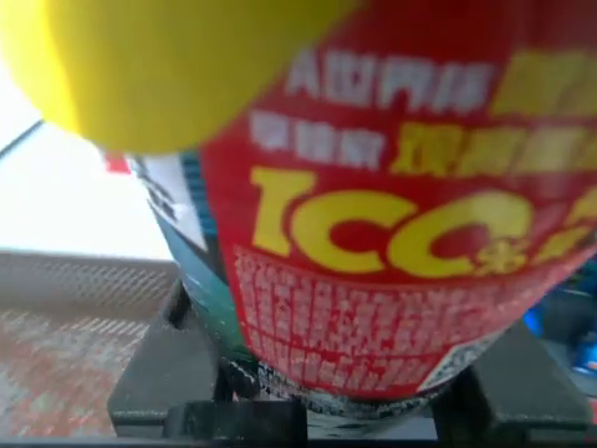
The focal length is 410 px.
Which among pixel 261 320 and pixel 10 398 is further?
pixel 10 398

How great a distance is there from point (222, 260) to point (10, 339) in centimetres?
51.5

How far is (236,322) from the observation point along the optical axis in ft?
0.196

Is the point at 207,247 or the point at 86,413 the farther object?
the point at 86,413

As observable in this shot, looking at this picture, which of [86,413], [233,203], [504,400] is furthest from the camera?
[86,413]

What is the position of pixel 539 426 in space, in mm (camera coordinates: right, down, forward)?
(40, 33, 66)

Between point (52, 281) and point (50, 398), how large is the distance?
0.121 meters

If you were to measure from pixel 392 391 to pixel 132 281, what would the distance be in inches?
16.16

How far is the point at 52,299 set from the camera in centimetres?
44.8

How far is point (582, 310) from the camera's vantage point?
0.817 metres

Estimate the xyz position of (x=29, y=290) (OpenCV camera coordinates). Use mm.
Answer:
(-301, 74, 443)

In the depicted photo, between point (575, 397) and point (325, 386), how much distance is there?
0.147 ft

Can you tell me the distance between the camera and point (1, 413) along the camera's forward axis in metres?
0.391

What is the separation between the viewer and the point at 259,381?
0.071 meters

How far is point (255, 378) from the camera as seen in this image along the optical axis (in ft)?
0.234

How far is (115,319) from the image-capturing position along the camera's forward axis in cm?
45.2

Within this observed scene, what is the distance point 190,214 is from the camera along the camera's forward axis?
0.046 meters

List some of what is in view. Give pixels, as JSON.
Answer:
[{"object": "red chip can", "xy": [389, 249]}, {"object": "yellow lid", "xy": [141, 56]}]
